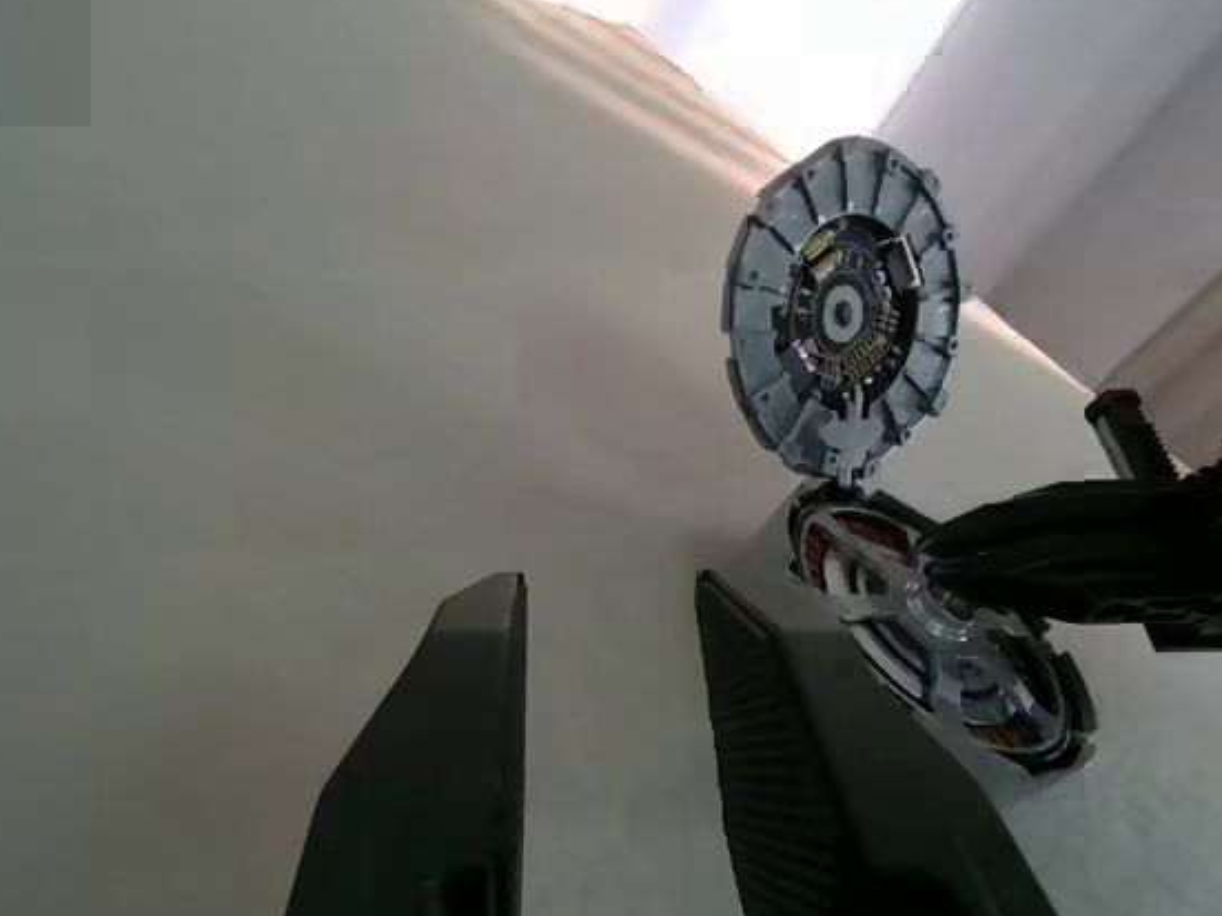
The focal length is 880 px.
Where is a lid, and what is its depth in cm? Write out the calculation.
Location: (843, 293)
Edge pixels: (805, 475), (877, 142)
Apparent size = sqrt((877 - 805)^2 + (475 - 142)^2) = 341 px
Actual size ≈ 8.9 cm
Depth = focal length * actual size / apparent size = 880 * 8.9 / 341 = 23.0 cm
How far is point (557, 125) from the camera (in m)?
0.49
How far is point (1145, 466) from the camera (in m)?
0.23
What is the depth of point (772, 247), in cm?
21.8
